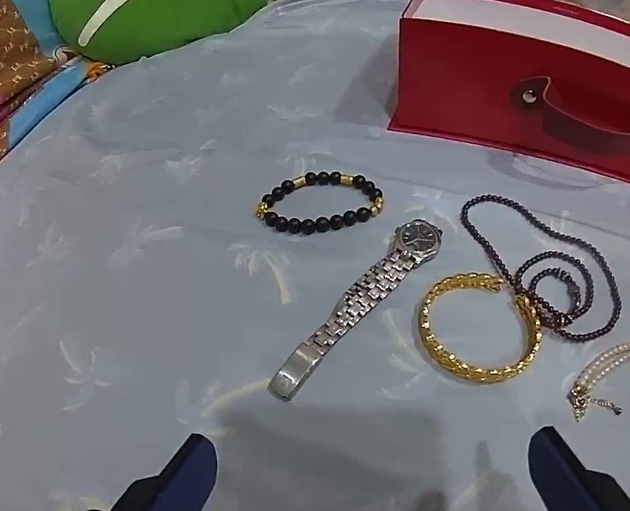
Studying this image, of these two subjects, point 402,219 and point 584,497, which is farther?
point 402,219

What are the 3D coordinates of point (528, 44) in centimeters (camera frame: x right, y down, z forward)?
(13.4, -14.8, 22.2)

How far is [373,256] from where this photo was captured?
0.219 metres

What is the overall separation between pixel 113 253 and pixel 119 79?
383 millimetres

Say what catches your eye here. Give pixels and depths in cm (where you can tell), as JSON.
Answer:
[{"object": "gold bangle", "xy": [481, 334]}, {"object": "silver watch", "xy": [364, 297], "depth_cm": 19.9}, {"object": "black bead bracelet", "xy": [321, 204]}, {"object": "dark bead necklace", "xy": [544, 277]}]

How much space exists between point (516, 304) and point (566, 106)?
6.42 inches

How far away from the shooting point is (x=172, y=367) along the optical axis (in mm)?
185

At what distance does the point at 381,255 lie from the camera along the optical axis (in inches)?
8.62

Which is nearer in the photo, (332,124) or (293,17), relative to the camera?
(332,124)

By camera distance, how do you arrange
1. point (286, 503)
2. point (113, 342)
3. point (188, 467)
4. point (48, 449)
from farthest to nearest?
point (113, 342)
point (48, 449)
point (286, 503)
point (188, 467)

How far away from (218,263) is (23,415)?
14.6 cm

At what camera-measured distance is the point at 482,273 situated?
0.197 meters

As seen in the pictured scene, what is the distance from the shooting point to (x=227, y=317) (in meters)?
0.201

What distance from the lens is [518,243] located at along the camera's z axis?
8.47 inches

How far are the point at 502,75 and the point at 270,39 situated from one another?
36.7 centimetres

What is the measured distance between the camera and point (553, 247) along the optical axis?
0.691 ft

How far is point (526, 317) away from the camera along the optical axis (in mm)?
180

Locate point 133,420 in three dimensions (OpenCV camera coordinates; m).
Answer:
(-0.087, 0.073, 0.167)
